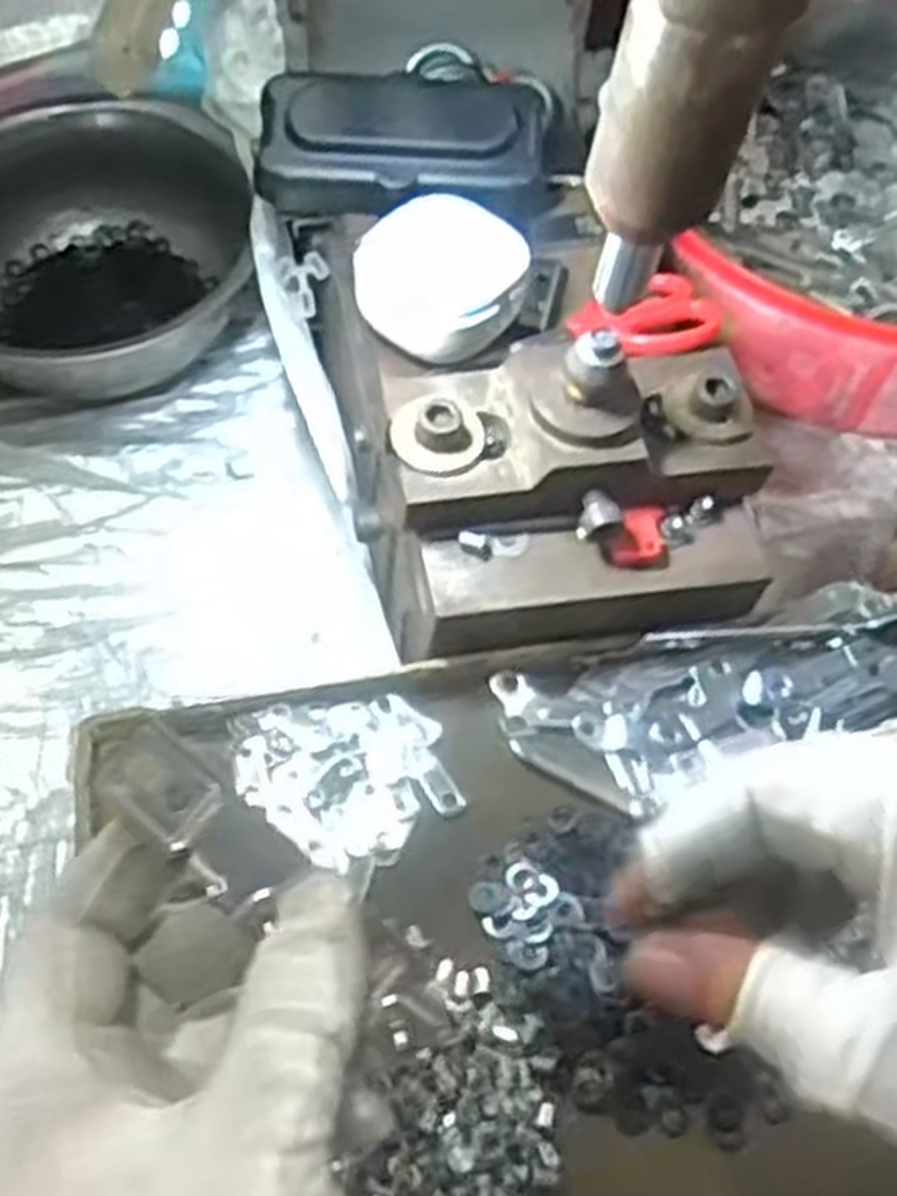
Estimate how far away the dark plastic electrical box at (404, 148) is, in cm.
45.8
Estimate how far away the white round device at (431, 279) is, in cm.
42.1
